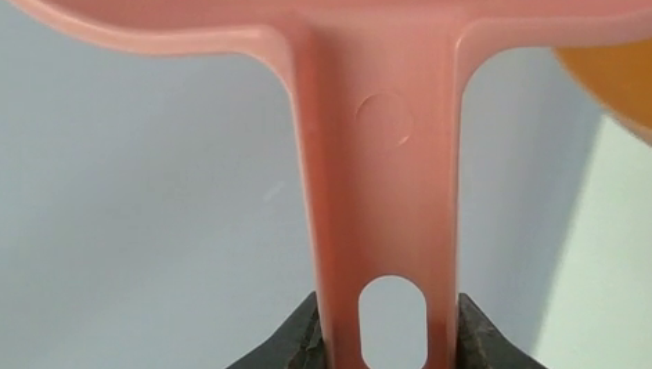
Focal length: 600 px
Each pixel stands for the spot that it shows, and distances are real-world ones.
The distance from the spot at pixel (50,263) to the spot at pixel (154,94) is 11 cm.
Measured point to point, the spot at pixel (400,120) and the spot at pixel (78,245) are 31 cm apart.
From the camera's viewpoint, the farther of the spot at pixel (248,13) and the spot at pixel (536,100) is the spot at pixel (536,100).
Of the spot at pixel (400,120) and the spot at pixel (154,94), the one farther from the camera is the spot at pixel (154,94).
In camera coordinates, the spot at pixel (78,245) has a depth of 36 cm.
